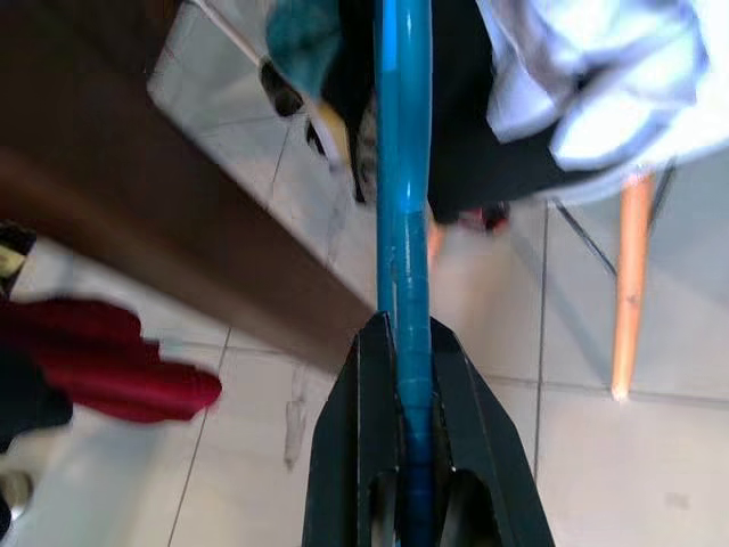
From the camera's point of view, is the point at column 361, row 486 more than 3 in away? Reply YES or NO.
NO

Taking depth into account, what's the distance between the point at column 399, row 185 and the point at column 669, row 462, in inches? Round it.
27 in

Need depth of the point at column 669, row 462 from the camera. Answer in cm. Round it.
58 cm

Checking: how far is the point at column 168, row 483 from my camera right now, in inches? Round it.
34 in

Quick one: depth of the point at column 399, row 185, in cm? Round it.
9 cm

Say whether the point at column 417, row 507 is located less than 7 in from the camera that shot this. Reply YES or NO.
YES

